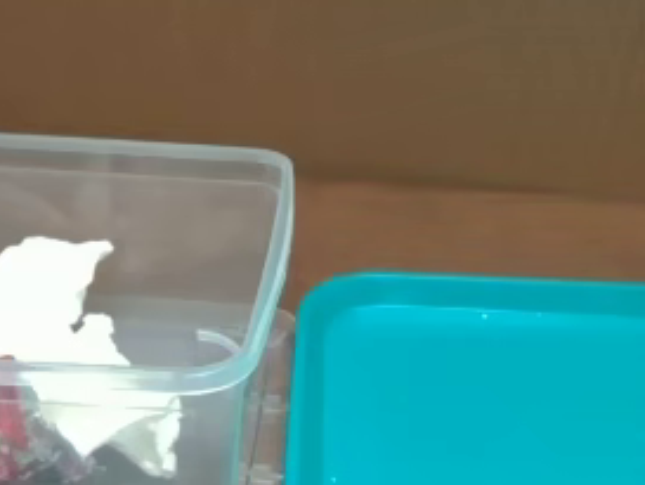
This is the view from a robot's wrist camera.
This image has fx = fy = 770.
As for pixel (329, 244) and pixel (329, 145), the farther away is pixel (329, 145).
From the lens, pixel (624, 57) is about 22.2 inches away.
The range from the camera to pixel (513, 34) is 22.1 inches.
Measured point to point, pixel (513, 34) and pixel (121, 438) are 17.2 inches apart.
From the camera, pixel (121, 348) is more distant than pixel (121, 438) by 6.1 inches.
